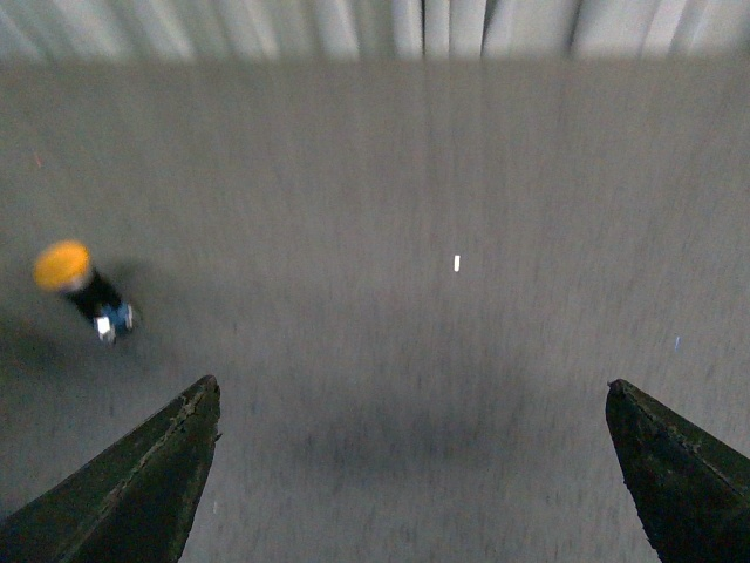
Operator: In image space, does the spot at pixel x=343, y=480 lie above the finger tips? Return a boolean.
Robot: false
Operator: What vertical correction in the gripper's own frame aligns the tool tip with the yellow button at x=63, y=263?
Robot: 7.6 cm down
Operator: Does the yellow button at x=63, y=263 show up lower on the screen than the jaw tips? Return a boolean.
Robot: false
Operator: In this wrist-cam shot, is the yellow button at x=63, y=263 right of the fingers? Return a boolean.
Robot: false
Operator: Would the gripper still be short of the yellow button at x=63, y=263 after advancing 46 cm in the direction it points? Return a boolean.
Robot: false
